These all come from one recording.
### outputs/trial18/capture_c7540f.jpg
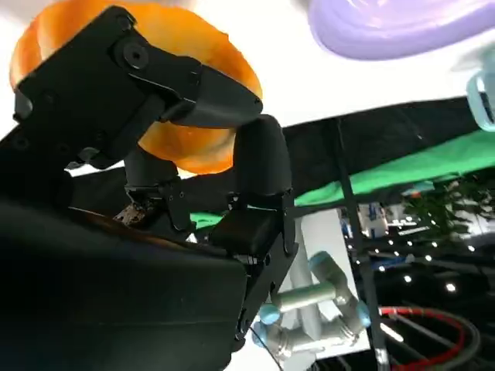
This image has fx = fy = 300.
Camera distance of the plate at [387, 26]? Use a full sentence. Relative to the camera, the plate at [387, 26] sits at a depth of 9.1 in.
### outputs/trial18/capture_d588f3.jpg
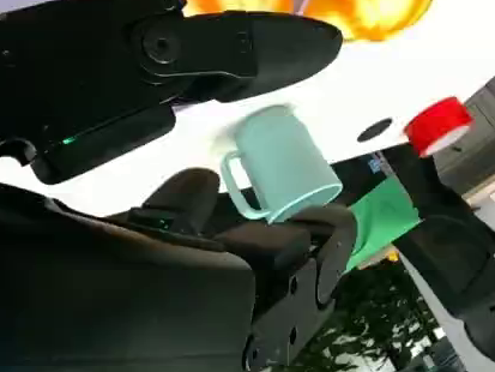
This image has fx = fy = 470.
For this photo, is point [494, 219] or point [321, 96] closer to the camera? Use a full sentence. The nearer to the camera, of point [494, 219] and point [321, 96], is point [321, 96].
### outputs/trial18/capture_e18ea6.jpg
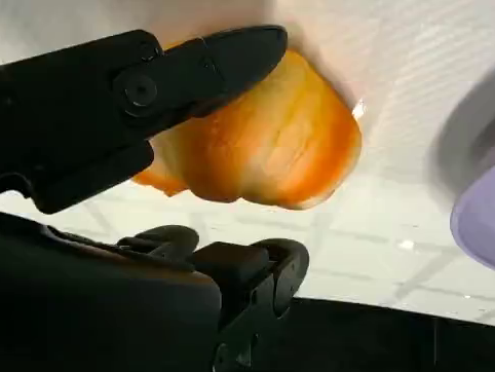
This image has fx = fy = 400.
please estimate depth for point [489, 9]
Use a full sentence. Seen from the camera, point [489, 9] lies at a depth of 4.9 in.
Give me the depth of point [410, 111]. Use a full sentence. The distance from the camera to point [410, 111] is 6.6 in.
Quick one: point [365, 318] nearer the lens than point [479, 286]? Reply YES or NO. NO.
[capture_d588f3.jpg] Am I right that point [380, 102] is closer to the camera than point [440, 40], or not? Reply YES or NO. NO.
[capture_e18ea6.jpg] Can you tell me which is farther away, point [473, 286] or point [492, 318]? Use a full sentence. Of point [473, 286] and point [492, 318], the more remote from the camera is point [492, 318].
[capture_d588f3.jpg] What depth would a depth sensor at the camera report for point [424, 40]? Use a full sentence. Looking through the camera, point [424, 40] is about 18.7 in away.
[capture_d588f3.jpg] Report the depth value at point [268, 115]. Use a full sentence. Looking through the camera, point [268, 115] is about 17.8 in away.
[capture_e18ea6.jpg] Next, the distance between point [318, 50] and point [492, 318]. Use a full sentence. Taking depth into account, point [318, 50] and point [492, 318] are 14.5 in apart.
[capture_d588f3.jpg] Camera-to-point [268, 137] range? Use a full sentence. The distance between the lens and point [268, 137] is 17.4 in.
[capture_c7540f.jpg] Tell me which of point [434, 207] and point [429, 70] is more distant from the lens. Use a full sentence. Of point [434, 207] and point [429, 70], the one sitting further away is point [434, 207].
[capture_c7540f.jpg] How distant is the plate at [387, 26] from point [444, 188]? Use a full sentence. Going straight from point [444, 188] to the plate at [387, 26] covers 183.8 in.
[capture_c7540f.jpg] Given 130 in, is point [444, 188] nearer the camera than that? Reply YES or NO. NO.
